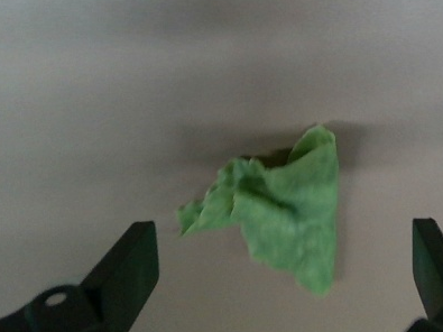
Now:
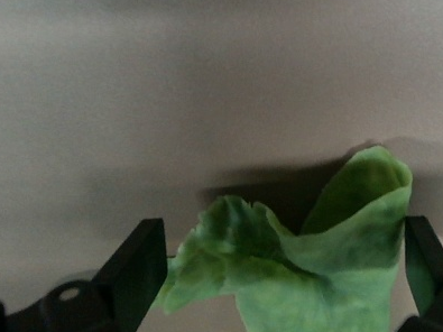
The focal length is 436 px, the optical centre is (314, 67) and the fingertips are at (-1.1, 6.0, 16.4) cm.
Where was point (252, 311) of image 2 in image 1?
[250, 229]
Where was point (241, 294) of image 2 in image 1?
[243, 218]
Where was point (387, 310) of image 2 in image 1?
[333, 229]
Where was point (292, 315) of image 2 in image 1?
[273, 229]
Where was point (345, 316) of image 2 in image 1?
[306, 230]
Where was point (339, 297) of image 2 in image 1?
[302, 218]
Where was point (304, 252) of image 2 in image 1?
[279, 187]
